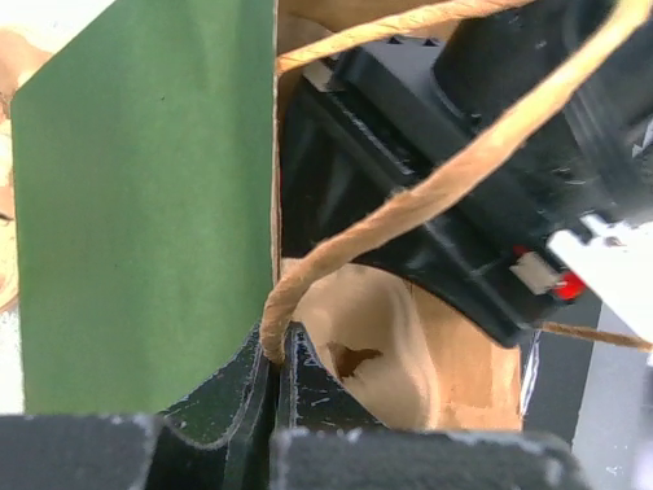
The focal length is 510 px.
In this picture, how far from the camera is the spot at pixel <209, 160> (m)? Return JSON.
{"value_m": 0.170}
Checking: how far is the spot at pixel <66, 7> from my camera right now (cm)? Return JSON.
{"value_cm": 43.8}
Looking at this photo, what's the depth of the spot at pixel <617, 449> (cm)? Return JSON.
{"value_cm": 43.9}
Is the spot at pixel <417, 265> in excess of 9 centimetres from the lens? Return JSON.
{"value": true}
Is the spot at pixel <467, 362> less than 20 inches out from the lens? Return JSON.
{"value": true}
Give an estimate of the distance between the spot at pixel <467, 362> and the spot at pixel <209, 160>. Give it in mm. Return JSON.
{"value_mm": 138}
